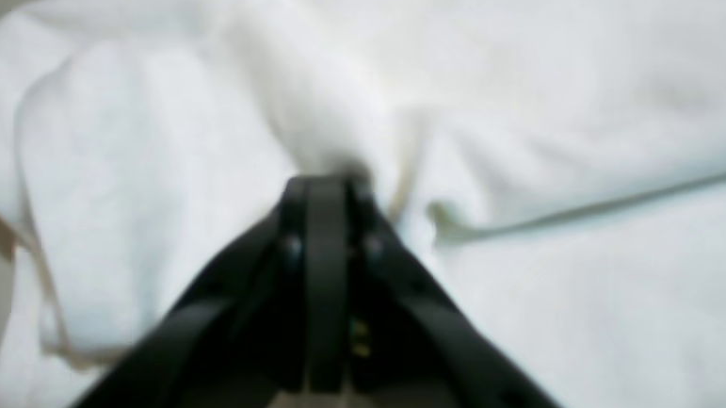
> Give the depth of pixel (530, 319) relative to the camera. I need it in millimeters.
I'd estimate 112 mm.
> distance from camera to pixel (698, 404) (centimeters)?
It's about 10.1 cm away.
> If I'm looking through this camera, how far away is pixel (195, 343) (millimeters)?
71 mm, roughly.
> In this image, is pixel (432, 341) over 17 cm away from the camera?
no
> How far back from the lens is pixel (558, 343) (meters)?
Pixel (558, 343) sits about 0.109 m away.
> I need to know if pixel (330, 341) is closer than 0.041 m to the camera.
no
